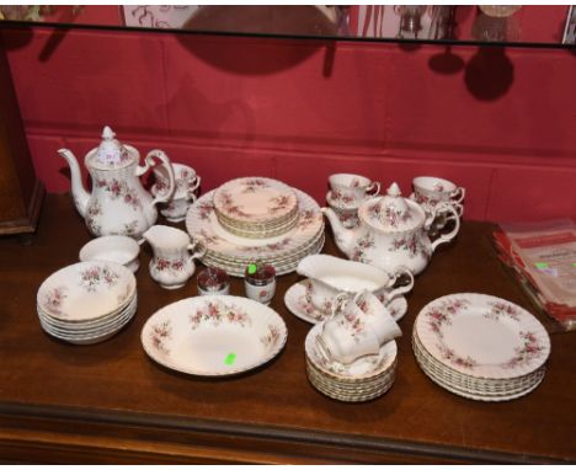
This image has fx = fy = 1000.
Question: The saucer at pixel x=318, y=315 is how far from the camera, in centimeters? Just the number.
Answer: 158.5

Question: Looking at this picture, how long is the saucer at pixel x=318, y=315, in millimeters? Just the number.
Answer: 197

